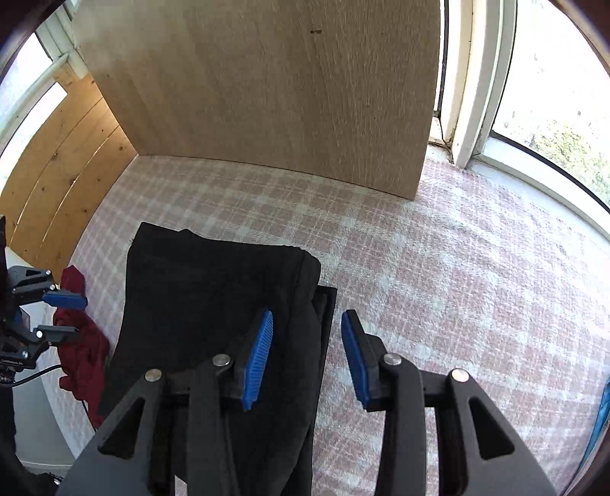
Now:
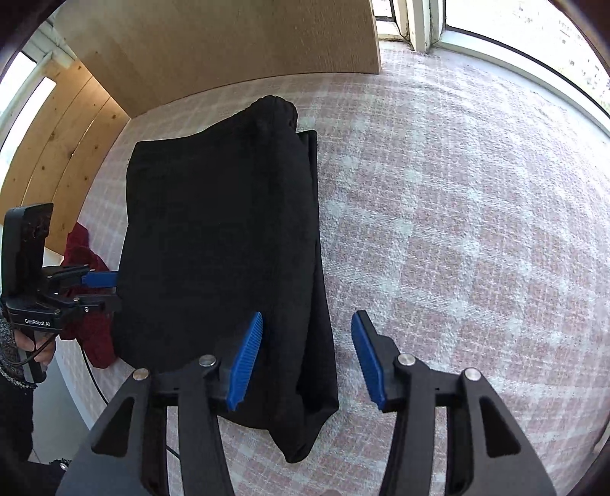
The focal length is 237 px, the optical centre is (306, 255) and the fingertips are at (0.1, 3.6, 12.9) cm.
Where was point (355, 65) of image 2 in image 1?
[393, 187]
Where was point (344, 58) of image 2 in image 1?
[382, 177]
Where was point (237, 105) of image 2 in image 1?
[253, 204]
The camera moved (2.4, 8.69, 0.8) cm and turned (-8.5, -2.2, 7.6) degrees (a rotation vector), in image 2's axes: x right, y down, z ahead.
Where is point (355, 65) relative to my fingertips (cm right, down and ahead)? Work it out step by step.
Same point in image 1: (393, 187)
Lens distortion: too large to triangulate
Depth ≈ 16.9 cm
Right of the camera ≈ 4.8 cm
Down from the camera ≈ -18.4 cm
Offset = (right, down, depth) − fingertips = (4.8, -18.4, 16.9) − (0.1, 3.6, 12.9) = (4.7, -22.0, 4.0) cm
Between the fingers? no
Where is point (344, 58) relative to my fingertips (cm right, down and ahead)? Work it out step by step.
Same point in image 1: (382, 177)
Lens distortion: too large to triangulate
Depth ≈ 16.5 cm
Right of the camera ≈ 3.7 cm
Down from the camera ≈ -18.9 cm
Offset = (right, down, depth) − fingertips = (3.7, -18.9, 16.5) − (0.1, 3.6, 12.9) = (3.6, -22.5, 3.6) cm
Between the fingers? no
